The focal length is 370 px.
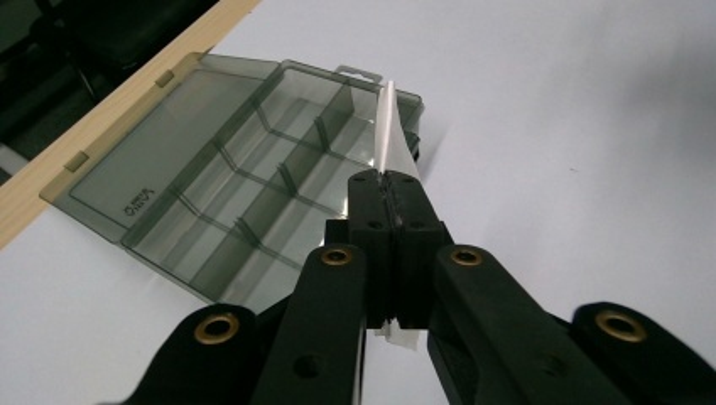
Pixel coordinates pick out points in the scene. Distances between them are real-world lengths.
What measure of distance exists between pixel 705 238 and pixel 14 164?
66.39 inches

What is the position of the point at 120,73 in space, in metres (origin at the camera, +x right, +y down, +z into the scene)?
(-0.543, -0.296, 0.832)

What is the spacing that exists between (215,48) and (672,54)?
0.45 meters

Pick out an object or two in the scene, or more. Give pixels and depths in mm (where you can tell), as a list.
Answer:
- box (228, 184): 300 mm
- card (387, 140)

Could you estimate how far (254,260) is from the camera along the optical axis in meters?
0.26

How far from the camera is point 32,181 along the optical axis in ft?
1.18

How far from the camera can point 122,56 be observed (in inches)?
32.24

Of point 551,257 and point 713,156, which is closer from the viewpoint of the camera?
point 551,257

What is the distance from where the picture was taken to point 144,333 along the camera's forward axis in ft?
0.80

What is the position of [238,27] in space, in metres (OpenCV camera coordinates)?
(-0.138, -0.203, 0.422)

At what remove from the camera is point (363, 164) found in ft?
0.97

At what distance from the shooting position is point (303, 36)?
0.40 metres

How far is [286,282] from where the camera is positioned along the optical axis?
251mm

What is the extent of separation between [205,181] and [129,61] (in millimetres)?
737

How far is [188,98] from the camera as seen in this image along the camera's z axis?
1.174ft

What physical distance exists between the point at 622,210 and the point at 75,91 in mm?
1809

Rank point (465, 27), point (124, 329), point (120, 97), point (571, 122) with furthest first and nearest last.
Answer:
point (120, 97) → point (465, 27) → point (571, 122) → point (124, 329)
